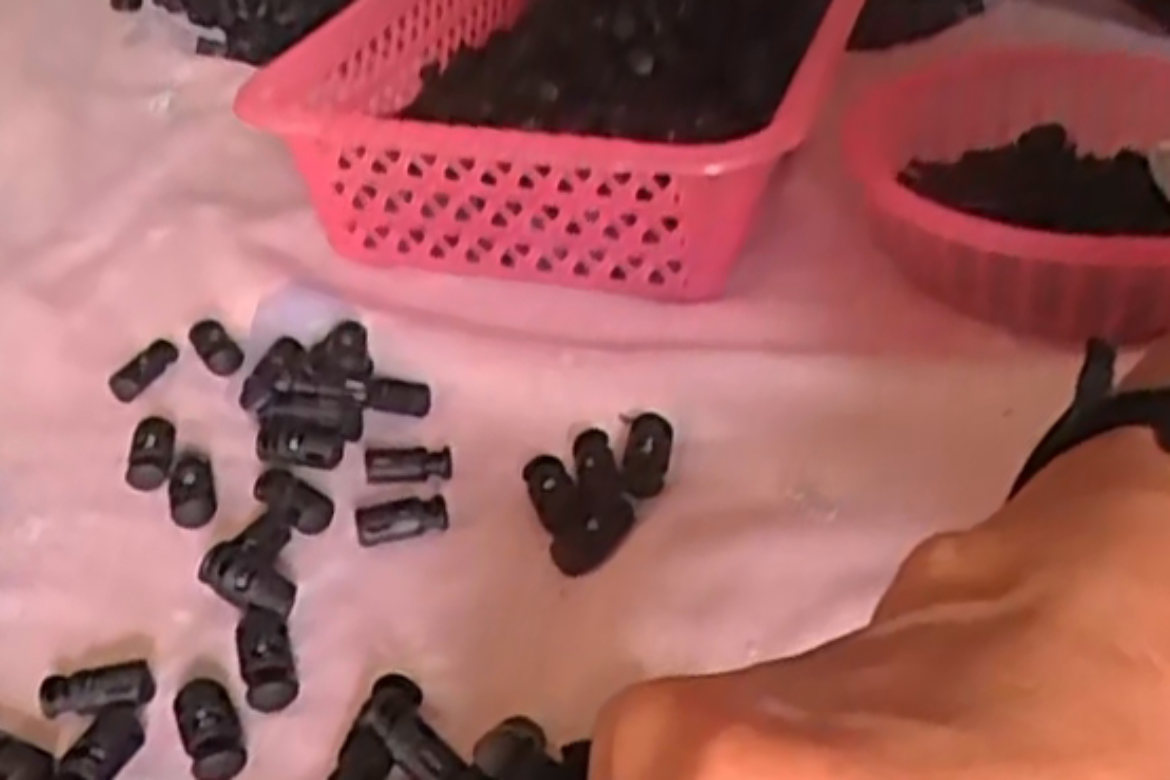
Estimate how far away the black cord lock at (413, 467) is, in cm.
42.5
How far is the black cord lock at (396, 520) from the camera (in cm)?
40.4
